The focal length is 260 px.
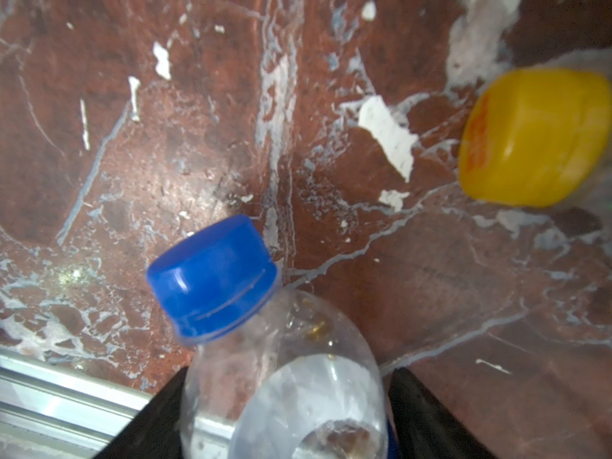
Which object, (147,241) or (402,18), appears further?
(147,241)

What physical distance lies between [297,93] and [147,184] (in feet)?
0.201

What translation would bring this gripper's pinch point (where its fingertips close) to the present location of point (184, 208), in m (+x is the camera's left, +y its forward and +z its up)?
(0.039, 0.001, 0.058)

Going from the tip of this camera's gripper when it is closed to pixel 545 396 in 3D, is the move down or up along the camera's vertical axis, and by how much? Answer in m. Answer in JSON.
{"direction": "down", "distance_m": 0.019}

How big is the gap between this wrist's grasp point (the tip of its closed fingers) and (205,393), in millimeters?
39

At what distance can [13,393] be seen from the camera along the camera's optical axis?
5.33 inches

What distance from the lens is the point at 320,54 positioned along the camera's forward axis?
76mm

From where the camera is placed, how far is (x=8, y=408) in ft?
0.467

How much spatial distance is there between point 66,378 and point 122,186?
4.51 inches

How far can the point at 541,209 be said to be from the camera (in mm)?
91

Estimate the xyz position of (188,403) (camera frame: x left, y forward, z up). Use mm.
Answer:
(30, 64, -41)

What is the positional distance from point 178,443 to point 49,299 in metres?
0.099

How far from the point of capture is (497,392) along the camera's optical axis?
0.123m

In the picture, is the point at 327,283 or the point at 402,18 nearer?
the point at 402,18

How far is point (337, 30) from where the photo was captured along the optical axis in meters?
0.074

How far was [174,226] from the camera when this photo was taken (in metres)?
0.097

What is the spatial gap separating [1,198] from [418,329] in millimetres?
175

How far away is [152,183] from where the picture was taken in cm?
9.1

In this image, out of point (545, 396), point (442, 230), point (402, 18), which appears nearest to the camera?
point (402, 18)

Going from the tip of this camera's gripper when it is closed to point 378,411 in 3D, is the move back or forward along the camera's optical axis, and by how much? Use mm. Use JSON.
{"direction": "back", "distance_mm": 25}

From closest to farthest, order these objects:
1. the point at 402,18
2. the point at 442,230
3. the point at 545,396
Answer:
the point at 402,18 → the point at 442,230 → the point at 545,396

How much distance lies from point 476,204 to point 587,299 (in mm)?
59

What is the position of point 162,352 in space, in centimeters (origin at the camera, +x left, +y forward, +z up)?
(7.0, 12.1, -5.6)

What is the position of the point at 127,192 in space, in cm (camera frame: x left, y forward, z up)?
(6.7, 9.2, 1.3)

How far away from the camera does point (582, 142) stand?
5.5 centimetres

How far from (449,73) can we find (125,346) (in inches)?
6.55

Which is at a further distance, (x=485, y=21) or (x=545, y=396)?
(x=545, y=396)
